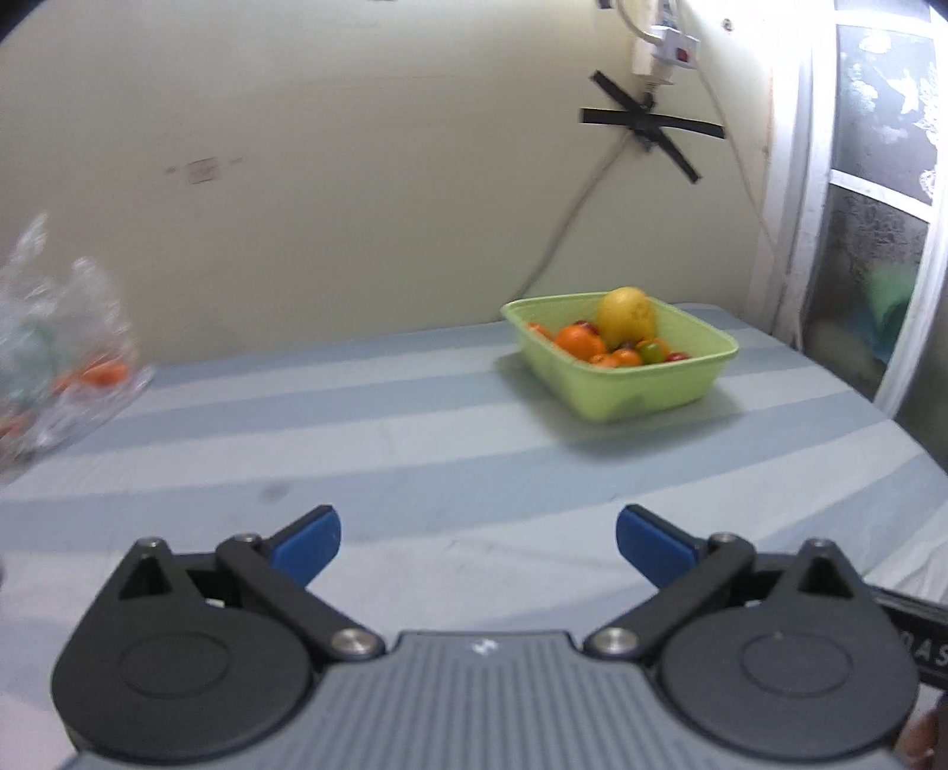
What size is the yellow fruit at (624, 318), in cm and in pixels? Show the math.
True span ~ 5.5 cm
Edge pixels: (615, 289), (633, 343)
Span in pixels = sqrt((633 - 615)**2 + (343 - 289)**2) = 57 px
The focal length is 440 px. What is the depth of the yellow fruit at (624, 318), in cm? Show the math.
Distance = focal length * true span / span in pixels = 440 * 5.5 / 57 = 42.5 cm
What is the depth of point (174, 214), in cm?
35.0
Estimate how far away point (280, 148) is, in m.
0.355
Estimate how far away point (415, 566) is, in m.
0.223
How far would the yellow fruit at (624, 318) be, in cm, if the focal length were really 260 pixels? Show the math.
Distance = focal length * true span / span in pixels = 260 * 5.5 / 57 = 25.1 cm
